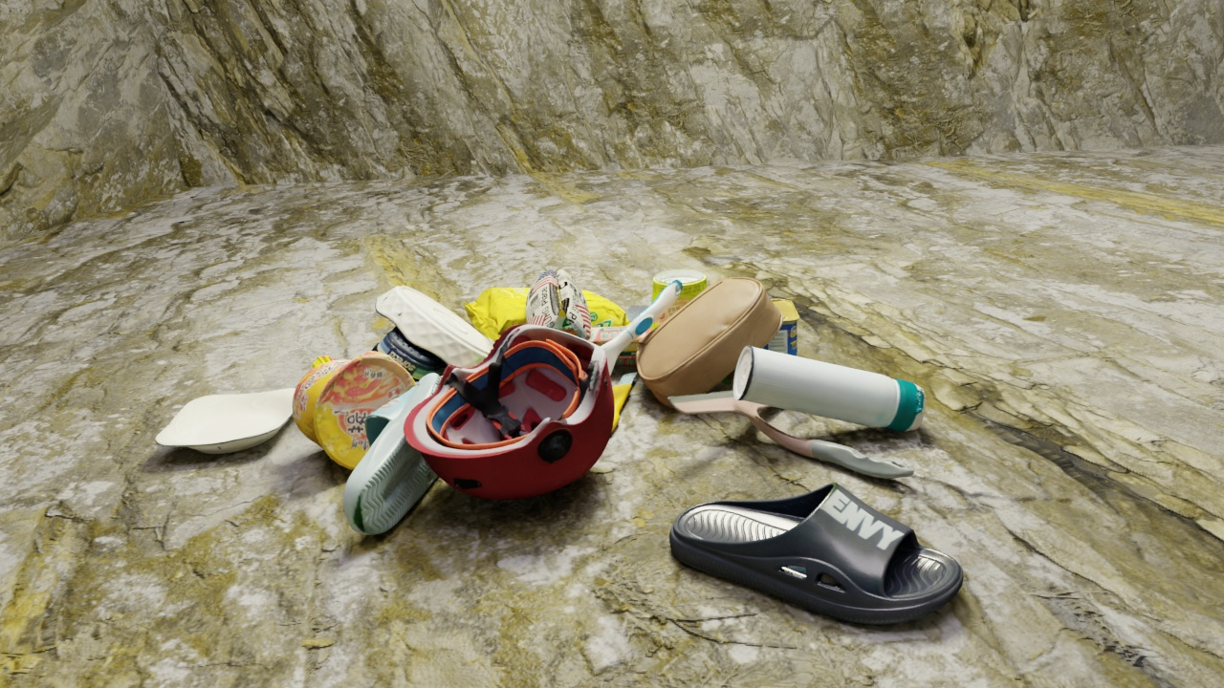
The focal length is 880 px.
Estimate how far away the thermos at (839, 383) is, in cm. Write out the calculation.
Edges: (734, 370), (923, 411)
Real size parallel to the image plane ~ 23.0 cm
Size in pixels = sqrt((923 - 734)**2 + (411 - 370)**2) = 193 px
Distance from the camera = focal length * real size / size in pixels = 880 * 23.0 / 193 = 104.9 cm
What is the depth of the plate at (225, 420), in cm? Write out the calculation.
Edges: (161, 430), (290, 418)
Real size parallel to the image plane ~ 17.4 cm
Size in pixels = sqrt((290 - 161)**2 + (430 - 418)**2) = 130 px
Distance from the camera = focal length * real size / size in pixels = 880 * 17.4 / 130 = 117.8 cm
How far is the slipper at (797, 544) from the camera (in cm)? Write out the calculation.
Edges: (688, 509), (947, 602)
Real size parallel to the image plane ~ 24.8 cm
Size in pixels = sqrt((947 - 688)**2 + (602 - 509)**2) = 275 px
Distance from the camera = focal length * real size / size in pixels = 880 * 24.8 / 275 = 79.4 cm
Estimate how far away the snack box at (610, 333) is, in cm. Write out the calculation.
Edges: (592, 335), (648, 335)
Real size parallel to the image plane ~ 8.2 cm
Size in pixels = 648 - 592 = 56 px
Distance from the camera = focal length * real size / size in pixels = 880 * 8.2 / 56 = 128.9 cm
